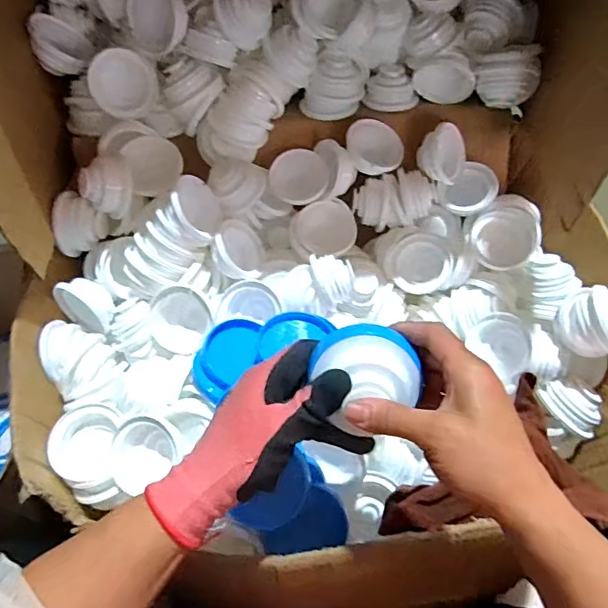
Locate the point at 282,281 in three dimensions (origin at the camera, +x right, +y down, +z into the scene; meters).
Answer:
(-0.025, -0.027, 0.566)

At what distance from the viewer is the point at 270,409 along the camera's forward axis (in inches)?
12.43

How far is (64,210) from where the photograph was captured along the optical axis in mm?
533

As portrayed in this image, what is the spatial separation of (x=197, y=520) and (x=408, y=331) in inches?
7.19

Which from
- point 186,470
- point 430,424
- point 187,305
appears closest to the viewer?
point 430,424

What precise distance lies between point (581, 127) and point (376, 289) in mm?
272

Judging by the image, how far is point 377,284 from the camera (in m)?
0.594

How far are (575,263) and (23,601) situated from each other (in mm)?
630

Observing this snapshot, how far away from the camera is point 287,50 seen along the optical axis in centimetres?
56.9

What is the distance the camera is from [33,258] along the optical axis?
47.6cm

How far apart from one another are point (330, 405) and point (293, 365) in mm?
43

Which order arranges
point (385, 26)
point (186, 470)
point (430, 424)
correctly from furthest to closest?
point (385, 26) > point (186, 470) > point (430, 424)

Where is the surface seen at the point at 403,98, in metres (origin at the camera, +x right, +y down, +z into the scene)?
(0.128, -0.266, 0.627)

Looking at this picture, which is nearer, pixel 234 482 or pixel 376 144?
pixel 234 482

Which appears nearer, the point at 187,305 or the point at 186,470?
the point at 186,470

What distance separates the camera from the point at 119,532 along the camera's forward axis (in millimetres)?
293

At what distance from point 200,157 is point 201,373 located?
0.908ft

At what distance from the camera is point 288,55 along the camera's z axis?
0.573 m

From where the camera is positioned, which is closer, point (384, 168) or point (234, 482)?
point (234, 482)

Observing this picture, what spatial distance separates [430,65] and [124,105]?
367mm

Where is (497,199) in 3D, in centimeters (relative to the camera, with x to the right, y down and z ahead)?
(24.7, -13.4, 61.8)

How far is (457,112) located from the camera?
637 millimetres

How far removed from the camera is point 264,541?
43.9 centimetres
